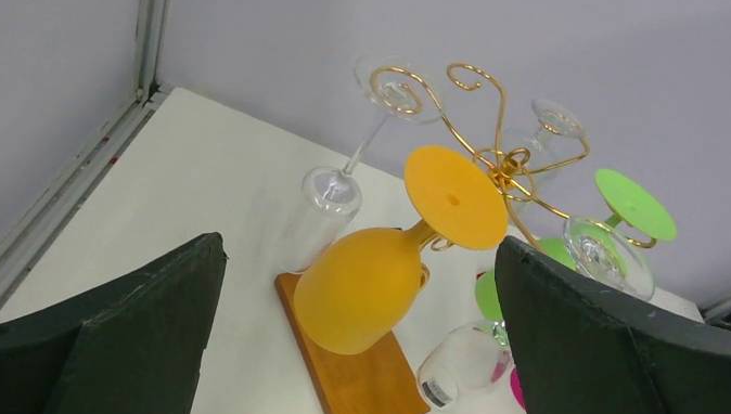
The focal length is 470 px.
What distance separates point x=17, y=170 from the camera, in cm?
51.0 centimeters.

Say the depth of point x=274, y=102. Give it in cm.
77.6 centimeters from the camera.

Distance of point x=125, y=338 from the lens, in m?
0.088 meters, roughly.

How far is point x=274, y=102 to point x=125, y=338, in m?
approx 0.725 meters

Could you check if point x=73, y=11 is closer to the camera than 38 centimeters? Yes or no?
no

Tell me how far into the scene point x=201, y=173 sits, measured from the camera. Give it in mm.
658 millimeters from the camera.

